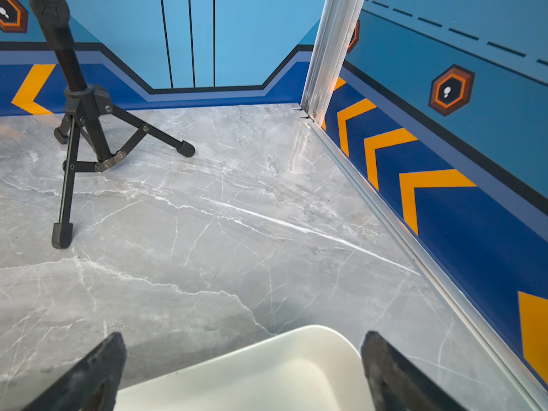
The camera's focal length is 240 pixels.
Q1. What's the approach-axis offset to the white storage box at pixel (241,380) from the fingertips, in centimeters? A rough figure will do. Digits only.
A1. 3

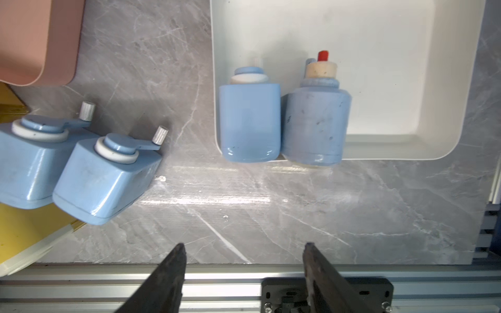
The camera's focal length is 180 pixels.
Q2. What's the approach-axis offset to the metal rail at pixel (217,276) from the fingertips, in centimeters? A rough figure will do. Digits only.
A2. 10

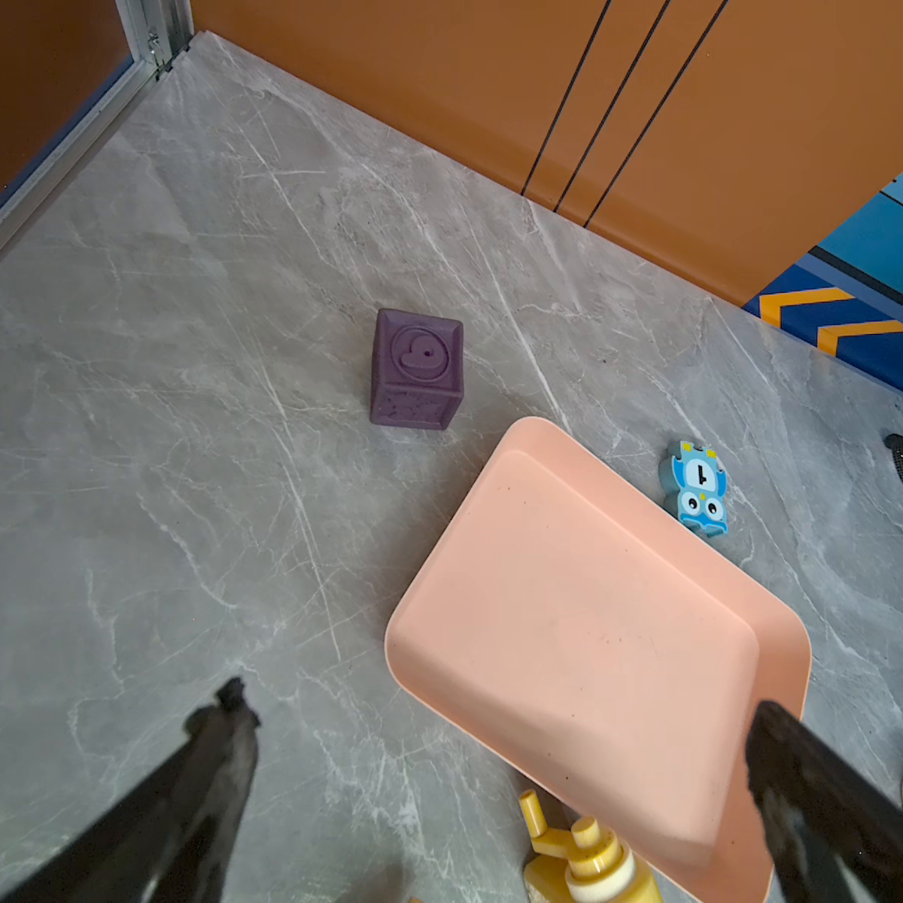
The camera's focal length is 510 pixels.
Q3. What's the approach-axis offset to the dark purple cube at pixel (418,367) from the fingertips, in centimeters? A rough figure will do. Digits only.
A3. 25

